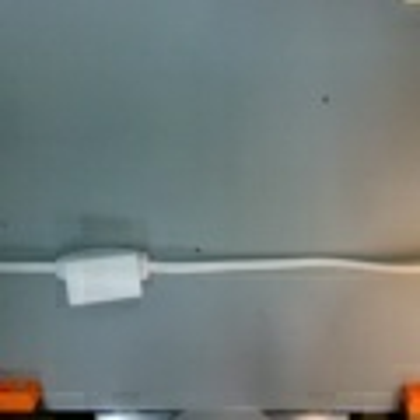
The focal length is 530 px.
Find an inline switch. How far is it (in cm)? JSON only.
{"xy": [103, 278], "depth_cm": 32.7}
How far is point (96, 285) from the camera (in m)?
0.328
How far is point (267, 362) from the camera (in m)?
0.377
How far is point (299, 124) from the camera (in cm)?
31.5
